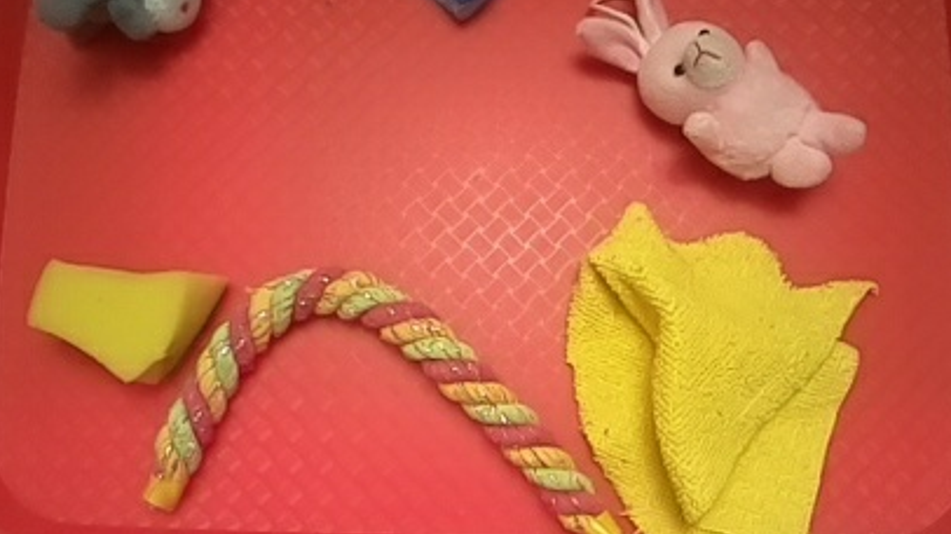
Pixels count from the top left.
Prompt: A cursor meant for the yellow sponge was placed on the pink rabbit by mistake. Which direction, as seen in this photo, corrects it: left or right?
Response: left

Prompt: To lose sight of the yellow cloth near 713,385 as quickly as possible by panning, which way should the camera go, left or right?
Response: left

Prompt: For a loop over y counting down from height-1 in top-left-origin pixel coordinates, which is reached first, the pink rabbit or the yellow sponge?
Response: the yellow sponge

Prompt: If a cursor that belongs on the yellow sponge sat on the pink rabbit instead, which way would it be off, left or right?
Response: right

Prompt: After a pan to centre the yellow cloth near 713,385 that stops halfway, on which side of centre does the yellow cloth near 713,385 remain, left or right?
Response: right

